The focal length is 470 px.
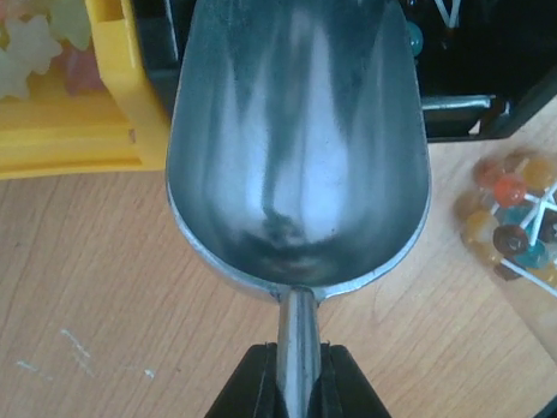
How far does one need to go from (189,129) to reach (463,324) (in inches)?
7.95

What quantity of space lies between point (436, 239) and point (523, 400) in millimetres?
128

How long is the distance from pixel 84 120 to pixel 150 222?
6.3 cm

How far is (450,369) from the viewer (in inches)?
10.19

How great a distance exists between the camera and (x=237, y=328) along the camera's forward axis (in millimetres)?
243

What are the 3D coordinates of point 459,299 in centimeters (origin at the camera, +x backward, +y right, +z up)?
(-24.0, 9.4, -4.7)

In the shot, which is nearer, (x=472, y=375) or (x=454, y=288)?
(x=454, y=288)

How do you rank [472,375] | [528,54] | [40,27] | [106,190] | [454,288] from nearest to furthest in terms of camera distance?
[528,54] < [40,27] < [106,190] < [454,288] < [472,375]

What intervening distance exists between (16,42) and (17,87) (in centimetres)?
1.6

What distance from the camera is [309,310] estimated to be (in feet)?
0.27

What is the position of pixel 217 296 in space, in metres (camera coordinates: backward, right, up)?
(-0.235, -0.030, -0.043)

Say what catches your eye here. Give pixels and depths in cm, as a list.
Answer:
- silver scoop (298, 129): 11.0 cm
- black bin (540, 46): 13.1 cm
- yellow bin (49, 133): 16.4 cm

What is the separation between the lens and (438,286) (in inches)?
9.29

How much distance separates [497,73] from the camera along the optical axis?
0.506 feet

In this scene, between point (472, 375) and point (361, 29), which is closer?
point (361, 29)

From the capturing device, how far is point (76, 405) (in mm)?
262

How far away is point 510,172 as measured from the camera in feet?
0.67

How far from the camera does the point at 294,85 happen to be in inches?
4.48
